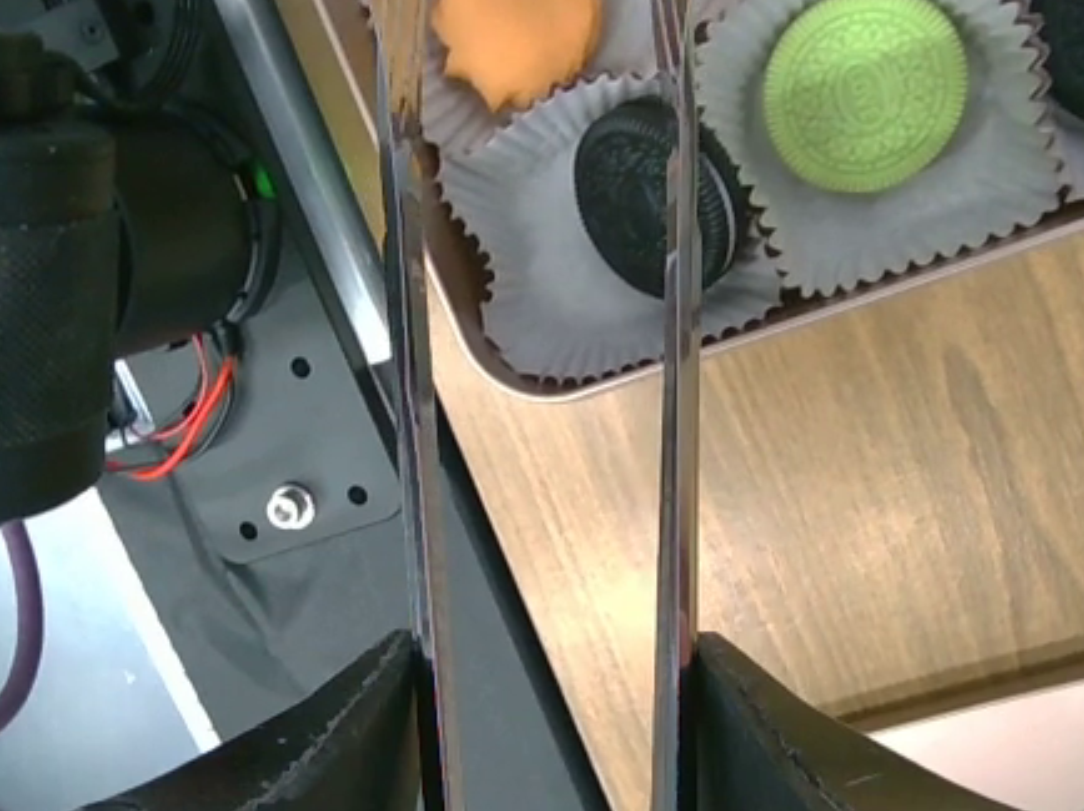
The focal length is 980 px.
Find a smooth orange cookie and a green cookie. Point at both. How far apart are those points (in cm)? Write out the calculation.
Smooth orange cookie: pixel (515, 21), depth ≈ 22.3 cm
Green cookie: pixel (865, 78), depth ≈ 21.4 cm
Offset across the image ≈ 7.9 cm
Depth offset = 22.3 - 21.4 = 0.9 cm
Total distance = √(offset across the image² + depth offset²) = √(7.9² + 0.9²) = 8.0 cm
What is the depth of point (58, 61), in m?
0.176
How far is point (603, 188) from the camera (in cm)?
22.8
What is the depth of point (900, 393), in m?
0.248
